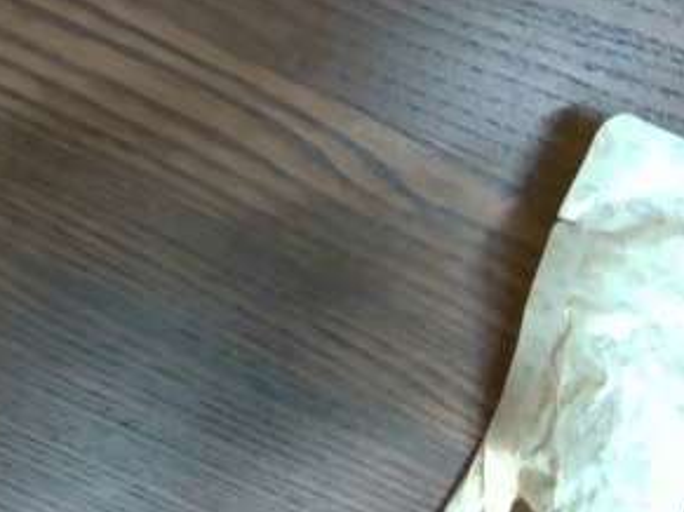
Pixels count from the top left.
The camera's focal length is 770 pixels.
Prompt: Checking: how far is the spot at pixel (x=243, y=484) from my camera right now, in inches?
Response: 8.7 in

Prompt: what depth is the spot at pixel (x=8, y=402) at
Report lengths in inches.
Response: 8.5 in

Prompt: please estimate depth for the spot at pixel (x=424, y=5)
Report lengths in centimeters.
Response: 19.0 cm

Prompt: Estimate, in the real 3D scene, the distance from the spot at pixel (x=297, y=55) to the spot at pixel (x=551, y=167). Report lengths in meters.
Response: 0.072 m

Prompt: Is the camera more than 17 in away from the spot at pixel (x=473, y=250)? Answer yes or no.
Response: no

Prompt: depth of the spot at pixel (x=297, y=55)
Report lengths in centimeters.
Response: 19.3 cm

